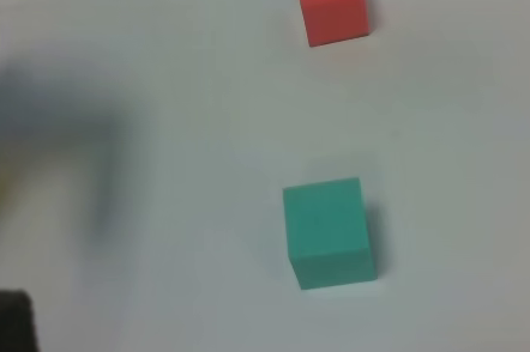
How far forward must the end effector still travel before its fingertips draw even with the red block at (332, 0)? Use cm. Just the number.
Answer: 34.5
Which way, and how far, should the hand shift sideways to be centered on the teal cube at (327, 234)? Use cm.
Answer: 2.9 to the right
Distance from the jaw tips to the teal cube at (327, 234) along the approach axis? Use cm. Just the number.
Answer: 20.6
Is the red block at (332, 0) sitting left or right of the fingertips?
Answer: right
